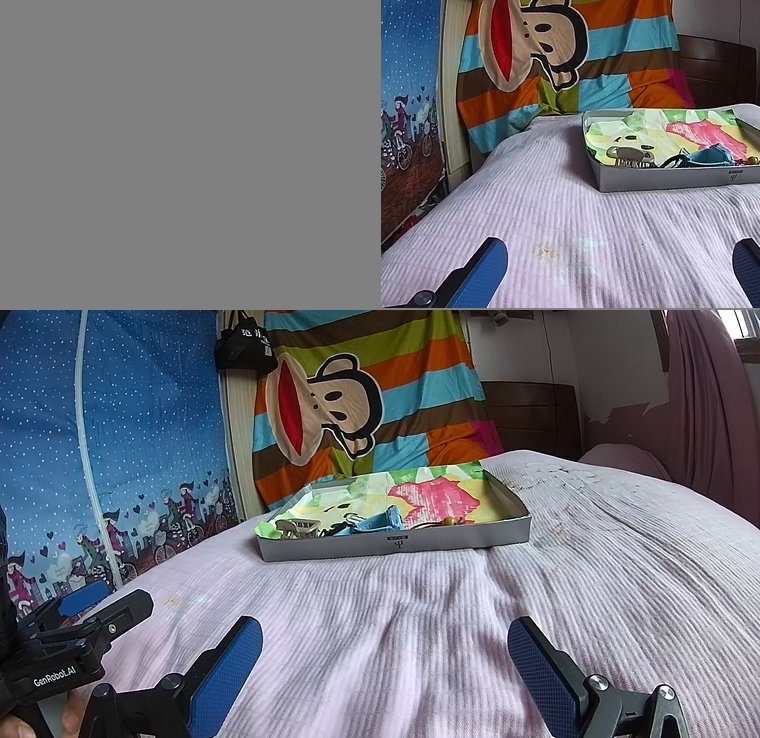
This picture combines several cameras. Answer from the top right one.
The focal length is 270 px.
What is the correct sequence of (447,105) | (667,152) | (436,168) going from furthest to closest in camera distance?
(447,105) → (436,168) → (667,152)

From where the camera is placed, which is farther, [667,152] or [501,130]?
[501,130]

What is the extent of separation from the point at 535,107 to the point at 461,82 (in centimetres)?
45.2

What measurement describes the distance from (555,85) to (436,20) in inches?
29.02

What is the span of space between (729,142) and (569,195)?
1.215 feet

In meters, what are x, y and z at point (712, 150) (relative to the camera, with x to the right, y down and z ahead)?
(0.198, -0.006, 0.345)

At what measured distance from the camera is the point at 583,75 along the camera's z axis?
4.830 feet

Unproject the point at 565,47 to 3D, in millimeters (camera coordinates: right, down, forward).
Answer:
(-48, -621, 1516)

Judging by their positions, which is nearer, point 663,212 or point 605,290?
point 605,290

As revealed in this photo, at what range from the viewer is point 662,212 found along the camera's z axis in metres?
0.263

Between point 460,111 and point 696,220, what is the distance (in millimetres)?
1390

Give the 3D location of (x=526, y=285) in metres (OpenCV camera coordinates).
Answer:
(-0.032, 0.084, 0.160)

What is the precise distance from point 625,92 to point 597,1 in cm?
67.7

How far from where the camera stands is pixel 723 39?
1.554 metres

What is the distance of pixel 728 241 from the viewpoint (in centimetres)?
22.7

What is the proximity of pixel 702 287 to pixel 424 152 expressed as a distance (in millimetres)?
1121

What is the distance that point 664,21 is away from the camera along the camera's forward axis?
4.878 feet

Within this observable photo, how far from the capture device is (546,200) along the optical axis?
9.97 inches

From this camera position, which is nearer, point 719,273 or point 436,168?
point 719,273

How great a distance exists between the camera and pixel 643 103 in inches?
52.03

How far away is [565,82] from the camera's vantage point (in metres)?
1.463

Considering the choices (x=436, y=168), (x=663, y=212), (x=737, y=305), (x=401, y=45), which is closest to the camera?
(x=737, y=305)

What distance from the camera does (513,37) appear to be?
1385mm
